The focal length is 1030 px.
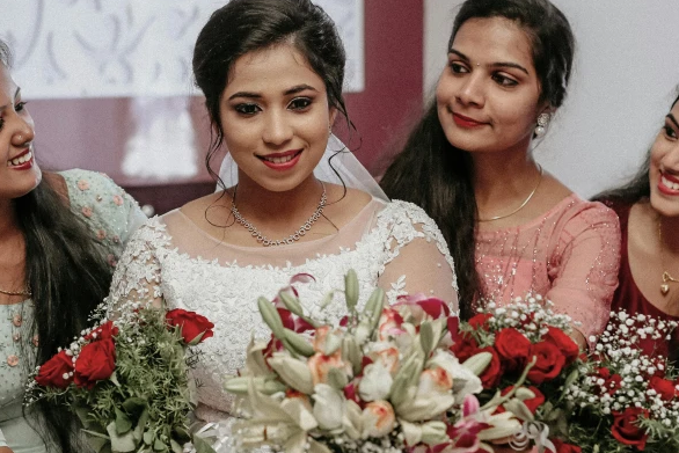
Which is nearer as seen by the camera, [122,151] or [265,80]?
[265,80]

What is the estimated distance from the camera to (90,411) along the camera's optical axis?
1957 mm

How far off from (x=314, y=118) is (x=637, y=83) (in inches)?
69.8

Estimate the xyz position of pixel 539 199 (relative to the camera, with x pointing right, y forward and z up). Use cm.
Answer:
(52, 274, 7)

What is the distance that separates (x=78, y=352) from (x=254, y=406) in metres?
0.60

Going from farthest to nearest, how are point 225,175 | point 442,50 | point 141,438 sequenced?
point 442,50 → point 225,175 → point 141,438

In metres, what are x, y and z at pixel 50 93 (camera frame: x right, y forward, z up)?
(-1.19, 4.21, 0.55)

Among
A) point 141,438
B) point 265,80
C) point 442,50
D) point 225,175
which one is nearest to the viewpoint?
point 141,438

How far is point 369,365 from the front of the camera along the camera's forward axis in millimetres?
1568

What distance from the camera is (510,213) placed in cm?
273

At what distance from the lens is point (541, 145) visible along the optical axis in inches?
155

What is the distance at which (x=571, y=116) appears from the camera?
3.88m

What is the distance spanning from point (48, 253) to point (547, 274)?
125 centimetres

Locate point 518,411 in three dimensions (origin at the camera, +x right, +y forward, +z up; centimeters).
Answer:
(29, 171, -31)

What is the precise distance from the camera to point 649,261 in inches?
106

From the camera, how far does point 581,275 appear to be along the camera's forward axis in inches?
100

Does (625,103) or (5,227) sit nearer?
(5,227)

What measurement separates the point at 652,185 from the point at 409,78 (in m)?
2.22

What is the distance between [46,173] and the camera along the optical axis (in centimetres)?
279

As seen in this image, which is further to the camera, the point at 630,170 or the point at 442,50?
the point at 442,50

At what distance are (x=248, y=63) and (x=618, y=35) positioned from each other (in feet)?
6.15

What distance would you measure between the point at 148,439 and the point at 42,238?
0.82 m

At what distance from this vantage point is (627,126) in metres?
3.74
